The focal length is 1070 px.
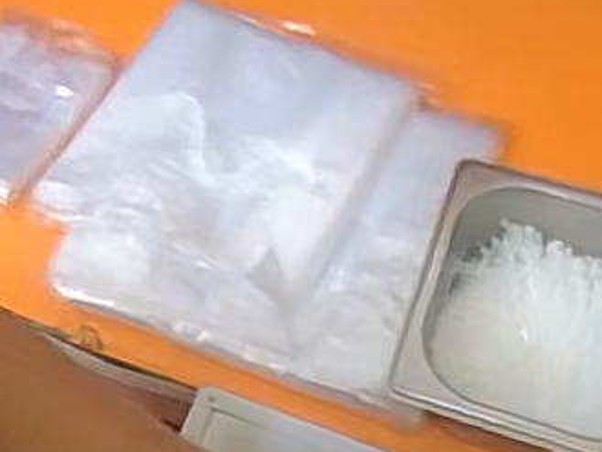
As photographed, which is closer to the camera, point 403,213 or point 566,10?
point 403,213

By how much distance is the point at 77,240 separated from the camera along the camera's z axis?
723mm

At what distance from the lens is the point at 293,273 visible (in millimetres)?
720

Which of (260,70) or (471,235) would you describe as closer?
(471,235)

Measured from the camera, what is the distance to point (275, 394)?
2.274 feet

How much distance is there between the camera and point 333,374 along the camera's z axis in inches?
27.09

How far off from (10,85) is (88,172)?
122mm

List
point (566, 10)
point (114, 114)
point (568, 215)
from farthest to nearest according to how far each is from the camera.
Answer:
point (566, 10) → point (114, 114) → point (568, 215)

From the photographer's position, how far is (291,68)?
2.646 feet

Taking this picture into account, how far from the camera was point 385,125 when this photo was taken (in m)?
0.784

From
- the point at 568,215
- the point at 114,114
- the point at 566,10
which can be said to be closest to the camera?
the point at 568,215

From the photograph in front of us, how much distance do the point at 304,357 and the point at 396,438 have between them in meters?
0.077

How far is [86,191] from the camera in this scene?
73.4 cm

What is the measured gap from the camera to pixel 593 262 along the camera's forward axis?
2.270 feet

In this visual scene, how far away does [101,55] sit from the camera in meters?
0.831

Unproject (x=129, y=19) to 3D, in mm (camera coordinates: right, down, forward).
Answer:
(-161, -194, 996)

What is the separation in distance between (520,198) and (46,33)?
403mm

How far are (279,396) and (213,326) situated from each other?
6.2 centimetres

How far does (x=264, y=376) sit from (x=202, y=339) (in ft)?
0.155

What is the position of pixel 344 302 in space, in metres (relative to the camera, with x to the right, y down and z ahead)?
(0.029, 0.051, 0.711)

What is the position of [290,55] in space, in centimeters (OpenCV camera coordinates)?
(-0.9, -13.0, 81.5)

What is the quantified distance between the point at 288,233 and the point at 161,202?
3.49 inches
